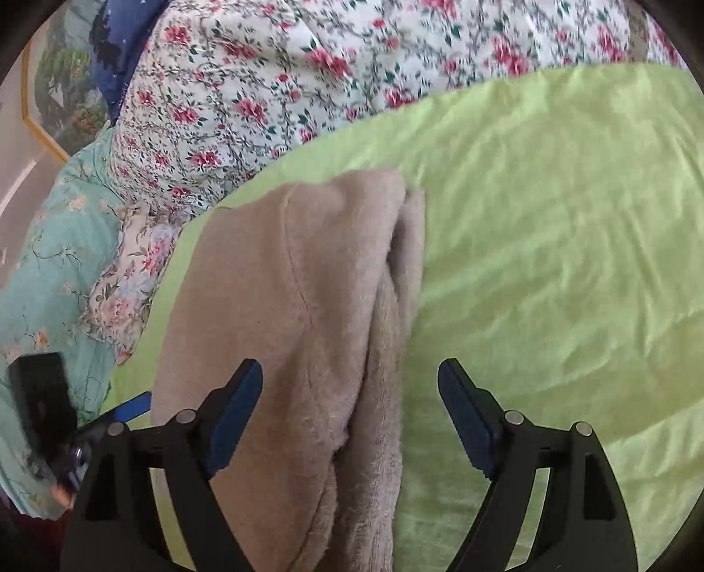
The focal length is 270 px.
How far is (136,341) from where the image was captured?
1.817 ft

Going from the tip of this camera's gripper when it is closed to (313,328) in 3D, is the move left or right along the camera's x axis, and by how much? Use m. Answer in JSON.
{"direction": "left", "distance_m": 0.020}

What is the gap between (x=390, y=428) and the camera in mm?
112

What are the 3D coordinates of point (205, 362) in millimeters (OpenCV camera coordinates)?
(-98, 49, 161)

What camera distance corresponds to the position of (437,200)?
7.18 inches

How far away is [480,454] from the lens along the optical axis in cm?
6.5

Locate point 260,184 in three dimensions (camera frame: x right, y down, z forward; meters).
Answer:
(-0.136, -0.161, 0.376)

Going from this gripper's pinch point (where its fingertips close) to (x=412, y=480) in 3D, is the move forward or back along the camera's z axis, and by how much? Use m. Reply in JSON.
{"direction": "back", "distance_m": 0.020}

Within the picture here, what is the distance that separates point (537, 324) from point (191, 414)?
0.15 m

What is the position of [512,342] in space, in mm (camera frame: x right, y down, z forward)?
(80, 26, 114)

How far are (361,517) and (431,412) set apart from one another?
0.07 metres

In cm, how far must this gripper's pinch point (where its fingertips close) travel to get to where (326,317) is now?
2.8

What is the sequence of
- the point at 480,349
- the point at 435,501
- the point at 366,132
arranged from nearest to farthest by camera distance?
the point at 435,501 < the point at 480,349 < the point at 366,132

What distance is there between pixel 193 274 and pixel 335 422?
16.7cm

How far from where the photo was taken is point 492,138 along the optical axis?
16.6cm

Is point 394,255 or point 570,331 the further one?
point 394,255

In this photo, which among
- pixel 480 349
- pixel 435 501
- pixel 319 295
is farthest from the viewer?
pixel 319 295

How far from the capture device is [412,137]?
0.23 m

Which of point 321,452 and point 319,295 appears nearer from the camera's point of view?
point 321,452

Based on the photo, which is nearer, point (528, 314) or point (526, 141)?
point (528, 314)

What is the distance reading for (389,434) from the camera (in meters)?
0.11

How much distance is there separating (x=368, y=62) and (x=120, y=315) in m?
0.77

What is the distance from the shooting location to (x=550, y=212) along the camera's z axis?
12.0cm

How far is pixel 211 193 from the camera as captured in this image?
495 millimetres

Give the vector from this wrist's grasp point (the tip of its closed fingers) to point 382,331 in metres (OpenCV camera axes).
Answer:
(0.016, -0.016, 0.005)

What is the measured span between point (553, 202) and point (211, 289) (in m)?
0.24

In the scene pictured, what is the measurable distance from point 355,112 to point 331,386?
0.33 m
